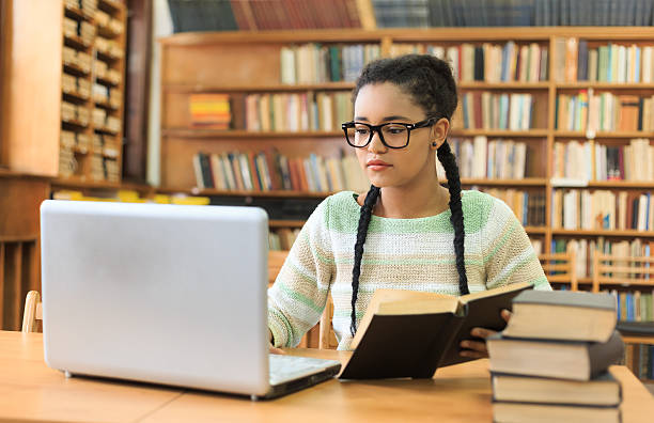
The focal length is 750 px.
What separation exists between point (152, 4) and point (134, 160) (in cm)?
111

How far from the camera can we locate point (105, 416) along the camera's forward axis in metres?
0.90

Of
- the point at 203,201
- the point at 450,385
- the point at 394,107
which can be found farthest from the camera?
the point at 203,201

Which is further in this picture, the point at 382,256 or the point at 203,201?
the point at 203,201

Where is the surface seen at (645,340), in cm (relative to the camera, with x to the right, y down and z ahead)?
(158, 64, 369)

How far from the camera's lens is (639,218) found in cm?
461

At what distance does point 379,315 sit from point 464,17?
4.09 m

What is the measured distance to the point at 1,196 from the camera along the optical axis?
11.4 ft

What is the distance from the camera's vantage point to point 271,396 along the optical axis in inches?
38.4

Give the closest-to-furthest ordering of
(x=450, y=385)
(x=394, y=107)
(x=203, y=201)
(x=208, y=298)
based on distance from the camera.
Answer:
(x=208, y=298) < (x=450, y=385) < (x=394, y=107) < (x=203, y=201)

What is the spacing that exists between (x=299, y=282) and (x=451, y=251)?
32 centimetres

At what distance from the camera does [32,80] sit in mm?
4094

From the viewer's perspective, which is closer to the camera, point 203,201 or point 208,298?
point 208,298

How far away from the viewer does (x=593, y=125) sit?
462cm

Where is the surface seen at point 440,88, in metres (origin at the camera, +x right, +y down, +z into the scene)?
(0.23, -0.25, 1.51)

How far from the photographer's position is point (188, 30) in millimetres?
5148

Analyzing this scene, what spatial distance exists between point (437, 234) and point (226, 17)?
3897 mm

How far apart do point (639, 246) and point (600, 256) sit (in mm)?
399

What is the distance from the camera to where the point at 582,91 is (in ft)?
15.4

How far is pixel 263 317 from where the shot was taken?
0.90 meters

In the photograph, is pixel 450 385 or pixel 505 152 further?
pixel 505 152

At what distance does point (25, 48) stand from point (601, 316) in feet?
13.1

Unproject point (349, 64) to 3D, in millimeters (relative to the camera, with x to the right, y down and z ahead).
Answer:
(149, -954, 4844)
